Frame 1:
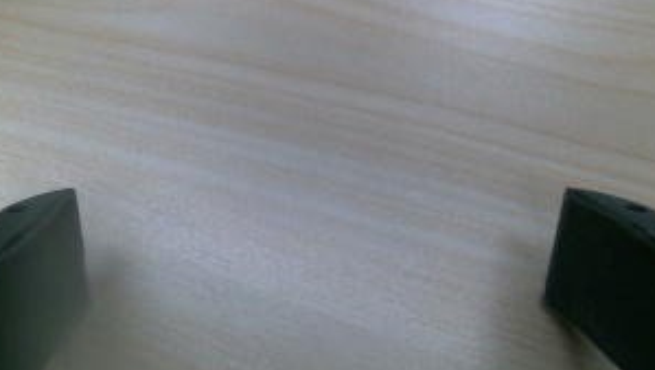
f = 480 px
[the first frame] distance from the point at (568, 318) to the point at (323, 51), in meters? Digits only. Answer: 0.083
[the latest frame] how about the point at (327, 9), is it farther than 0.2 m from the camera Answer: no
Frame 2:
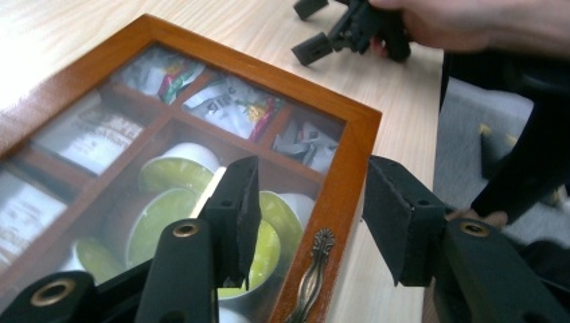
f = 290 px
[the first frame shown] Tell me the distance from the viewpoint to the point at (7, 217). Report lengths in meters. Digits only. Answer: 0.063
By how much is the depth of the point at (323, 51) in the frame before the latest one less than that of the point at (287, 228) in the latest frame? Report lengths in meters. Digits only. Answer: 0.040
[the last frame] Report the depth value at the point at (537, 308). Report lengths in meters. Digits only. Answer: 0.047
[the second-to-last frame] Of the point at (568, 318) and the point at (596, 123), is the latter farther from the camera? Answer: yes
